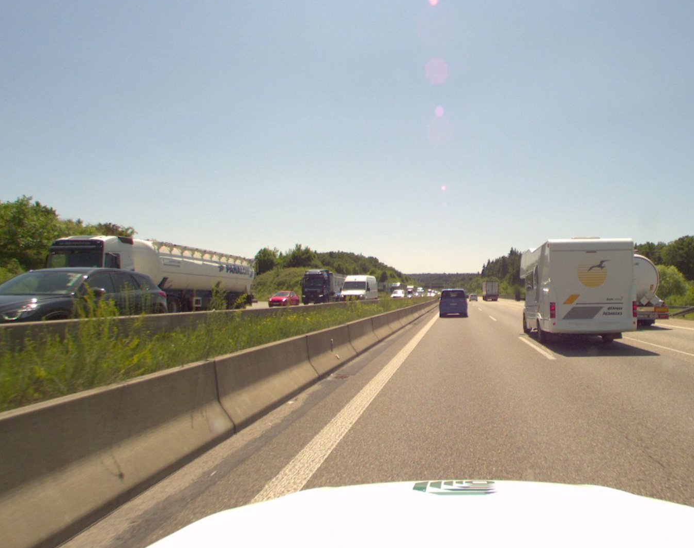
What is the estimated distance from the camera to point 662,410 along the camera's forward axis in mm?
5524

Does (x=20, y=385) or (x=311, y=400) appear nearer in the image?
(x=20, y=385)

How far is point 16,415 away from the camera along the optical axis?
11.7ft

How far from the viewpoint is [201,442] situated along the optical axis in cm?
524

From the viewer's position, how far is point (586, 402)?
620cm

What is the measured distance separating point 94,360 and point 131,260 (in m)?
20.9

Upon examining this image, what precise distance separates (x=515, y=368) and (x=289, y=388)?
4.46 metres

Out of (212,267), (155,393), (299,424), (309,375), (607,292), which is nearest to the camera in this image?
(155,393)

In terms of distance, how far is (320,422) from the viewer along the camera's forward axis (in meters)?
6.09

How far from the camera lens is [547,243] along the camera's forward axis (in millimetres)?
12821

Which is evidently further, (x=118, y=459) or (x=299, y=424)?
(x=299, y=424)

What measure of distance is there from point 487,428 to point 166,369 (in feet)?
11.0

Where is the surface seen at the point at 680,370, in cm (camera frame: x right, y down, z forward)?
(621, 177, 826)

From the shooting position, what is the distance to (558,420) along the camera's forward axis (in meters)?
5.54

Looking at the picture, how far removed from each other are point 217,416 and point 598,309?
905 cm

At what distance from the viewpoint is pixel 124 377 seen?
462cm

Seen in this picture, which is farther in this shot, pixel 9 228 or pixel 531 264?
pixel 9 228

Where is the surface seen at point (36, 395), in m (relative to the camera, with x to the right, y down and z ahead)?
(-2.29, 0.93, 4.37)

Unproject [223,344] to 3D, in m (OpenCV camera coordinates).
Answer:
(-1.58, 0.95, 7.25)

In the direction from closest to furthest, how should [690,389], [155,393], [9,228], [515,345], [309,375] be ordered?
[155,393]
[690,389]
[309,375]
[515,345]
[9,228]

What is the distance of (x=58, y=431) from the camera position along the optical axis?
153 inches

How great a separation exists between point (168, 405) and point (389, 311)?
15.7 metres

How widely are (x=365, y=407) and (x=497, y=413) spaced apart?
176cm
